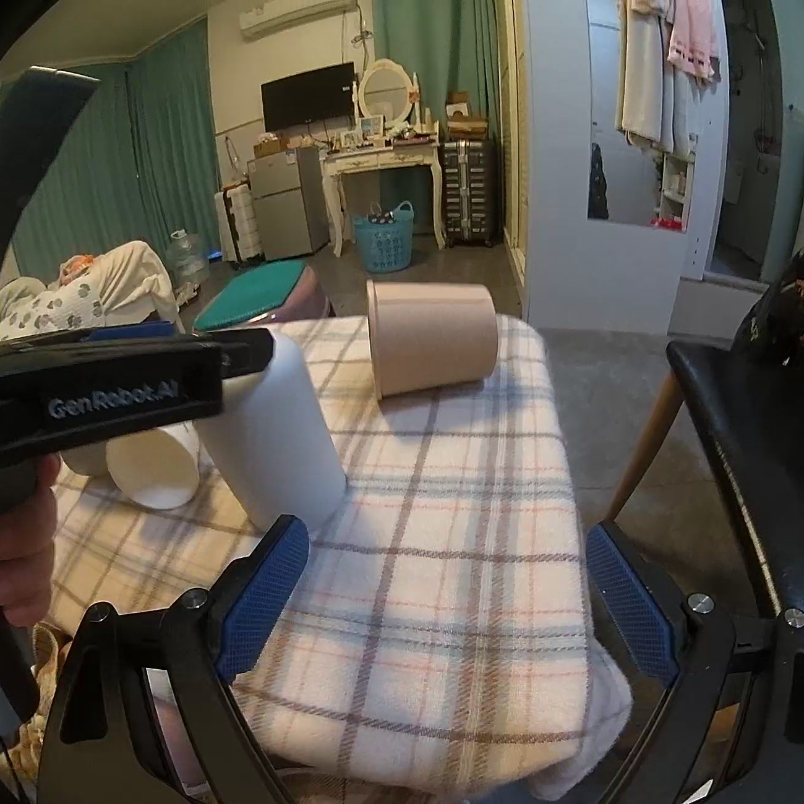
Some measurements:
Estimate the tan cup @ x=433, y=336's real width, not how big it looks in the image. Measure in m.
about 0.088 metres
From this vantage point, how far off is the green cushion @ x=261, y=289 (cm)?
about 66.2 centimetres
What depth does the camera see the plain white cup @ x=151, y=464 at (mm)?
about 197 millimetres
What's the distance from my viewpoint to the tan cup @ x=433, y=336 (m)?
about 0.252 metres
